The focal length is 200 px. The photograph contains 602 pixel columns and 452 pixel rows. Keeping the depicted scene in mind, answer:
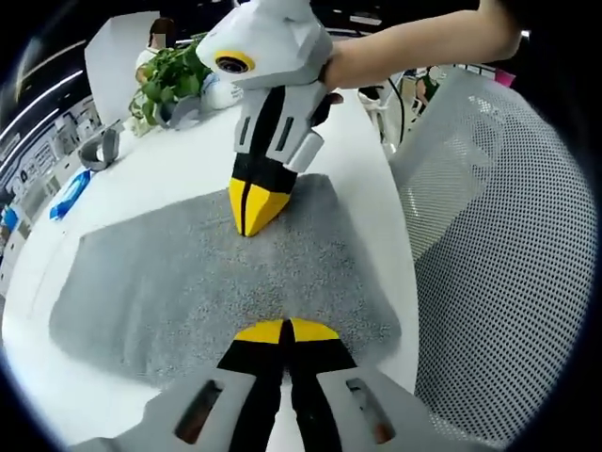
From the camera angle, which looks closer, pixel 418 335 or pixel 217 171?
pixel 418 335

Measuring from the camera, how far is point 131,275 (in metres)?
0.143

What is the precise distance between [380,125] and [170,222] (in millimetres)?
1033

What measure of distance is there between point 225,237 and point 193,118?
18.42 inches

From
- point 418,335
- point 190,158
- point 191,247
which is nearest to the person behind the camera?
point 418,335

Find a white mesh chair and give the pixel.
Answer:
(508, 235)

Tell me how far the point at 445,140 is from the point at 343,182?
5.64 inches

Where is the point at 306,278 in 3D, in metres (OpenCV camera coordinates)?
(0.008, 0.035, 0.141)

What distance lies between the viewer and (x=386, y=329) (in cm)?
11.7

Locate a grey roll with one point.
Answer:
(99, 151)

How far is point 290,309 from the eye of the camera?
0.126 m

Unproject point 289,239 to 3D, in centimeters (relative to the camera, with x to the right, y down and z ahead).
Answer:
(-0.4, 0.9, 16.3)

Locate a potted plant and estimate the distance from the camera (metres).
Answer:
(169, 80), 0.370 metres

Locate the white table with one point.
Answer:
(122, 184)

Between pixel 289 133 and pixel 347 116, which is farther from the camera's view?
pixel 347 116

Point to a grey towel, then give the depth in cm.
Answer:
[216,282], 13.9 cm

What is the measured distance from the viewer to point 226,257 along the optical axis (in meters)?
0.154

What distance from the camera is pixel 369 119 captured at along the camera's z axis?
1.318ft

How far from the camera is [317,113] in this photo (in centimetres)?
12.1

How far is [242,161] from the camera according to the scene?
0.153 metres

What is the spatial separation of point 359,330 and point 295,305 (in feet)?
0.155

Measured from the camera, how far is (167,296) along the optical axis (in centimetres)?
13.1
